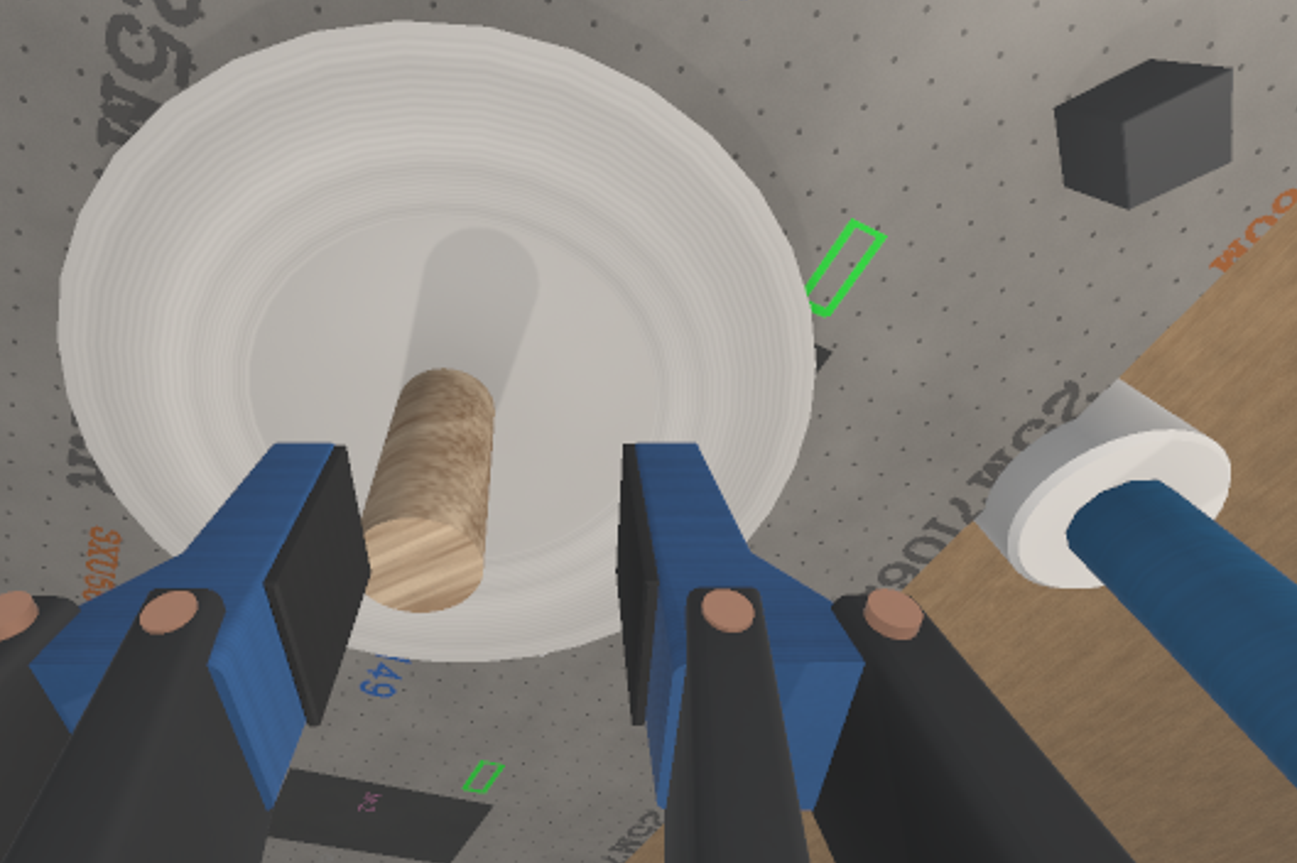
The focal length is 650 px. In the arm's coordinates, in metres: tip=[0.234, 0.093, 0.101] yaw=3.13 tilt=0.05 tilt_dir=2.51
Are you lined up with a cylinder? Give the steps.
Cylinder: at (432, 494)
Going straight down, the gripper lands at: (509, 219)
Gap right in the picture ~ -0.022 m
Gap up in the picture ~ -0.056 m
Picture right, in the arm's axes = (cos(yaw), sin(yaw)) = (cos(3.13), sin(3.13)) = (-1.000, 0.012)
Picture up, in the arm's axes = (-sin(yaw), cos(yaw)) = (-0.012, -1.000)
Move = gap right * picture right + gap up * picture up = -0.022 * (-1.000, 0.012) + (-0.056) * (-0.012, -1.000) = (0.023, 0.056) m
Goal = tip + move = (0.234, 0.093) + (0.023, 0.056) = (0.257, 0.149) m
Length of the move = sqrt(0.023**2 + 0.056**2) = 0.061 m
Lined up (within 0.02 m)? 0.061 >= 0.02, so no
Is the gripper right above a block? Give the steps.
Block: at (1146, 131)
Going straight down, the gripper lands at: (509, 219)
Gap right in the picture ~ 0.182 m
Gap up in the picture ~ 0.030 m
Picture right, in the arm's axes = (cos(yaw), sin(yaw)) = (cos(3.13), sin(3.13)) = (-1.000, 0.012)
Picture up, in the arm's axes = (-sin(yaw), cos(yaw)) = (-0.012, -1.000)
Move = gap right * picture right + gap up * picture up = 0.182 * (-1.000, 0.012) + 0.030 * (-0.012, -1.000) = (-0.182, -0.028) m
Goal = tip + move = (0.234, 0.093) + (-0.182, -0.028) = (0.052, 0.065) m
Length of the move = sqrt((-0.182)**2 + (-0.028)**2) = 0.184 m
Lined up (within 0.02 m)? 0.184 >= 0.02, so no
